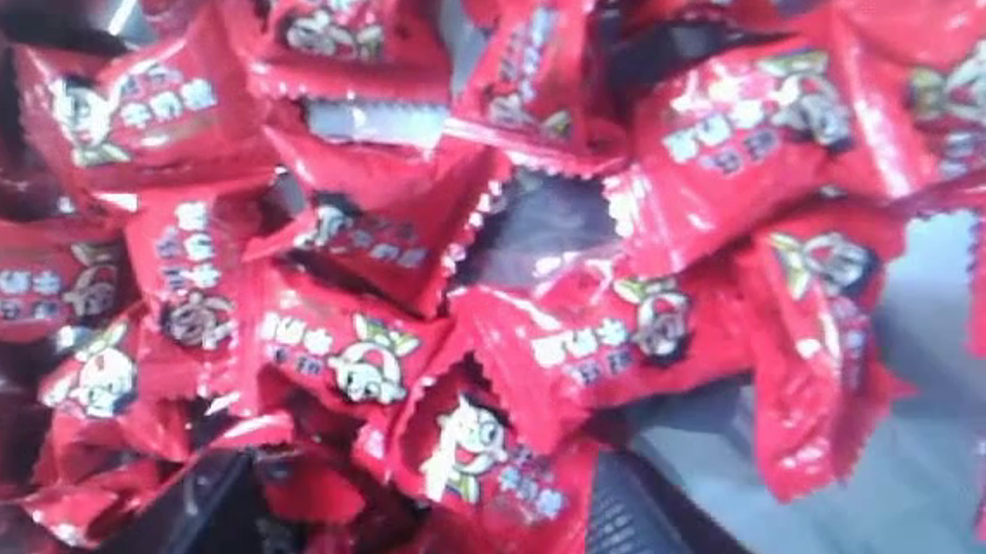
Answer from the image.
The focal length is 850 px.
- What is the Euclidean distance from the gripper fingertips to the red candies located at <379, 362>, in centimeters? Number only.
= 2.3
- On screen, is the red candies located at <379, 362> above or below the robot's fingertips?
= above
